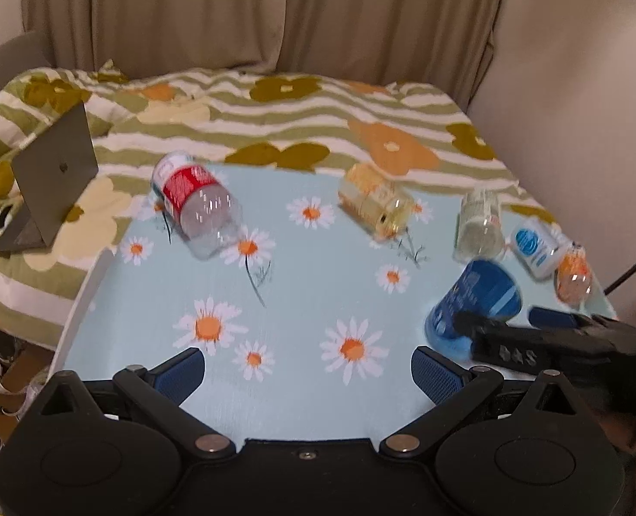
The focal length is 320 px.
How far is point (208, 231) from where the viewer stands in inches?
12.65

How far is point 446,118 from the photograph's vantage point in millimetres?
1114

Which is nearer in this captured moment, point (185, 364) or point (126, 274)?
point (185, 364)

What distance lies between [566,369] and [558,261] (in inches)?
12.90

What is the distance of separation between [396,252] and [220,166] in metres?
0.268

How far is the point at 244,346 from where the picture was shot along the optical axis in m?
0.268

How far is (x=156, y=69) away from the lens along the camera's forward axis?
1.189 m

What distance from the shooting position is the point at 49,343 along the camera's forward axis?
49.2cm

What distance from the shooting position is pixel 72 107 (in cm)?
50.4

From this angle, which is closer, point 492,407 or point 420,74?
point 492,407

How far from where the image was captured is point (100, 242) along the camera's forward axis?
53.7 centimetres

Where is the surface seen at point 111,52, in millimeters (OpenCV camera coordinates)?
(-988, -1028, 1091)

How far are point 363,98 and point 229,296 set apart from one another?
1.088 metres

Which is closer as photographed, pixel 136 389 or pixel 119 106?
pixel 136 389

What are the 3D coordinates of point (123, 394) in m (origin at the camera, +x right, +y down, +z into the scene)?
(-0.057, 0.039, 0.075)

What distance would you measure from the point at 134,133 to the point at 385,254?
81.8cm

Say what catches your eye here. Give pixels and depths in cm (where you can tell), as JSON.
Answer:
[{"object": "cup", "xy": [472, 308]}, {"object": "laptop", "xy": [51, 181], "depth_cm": 47.6}]

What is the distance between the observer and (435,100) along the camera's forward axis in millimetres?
1184
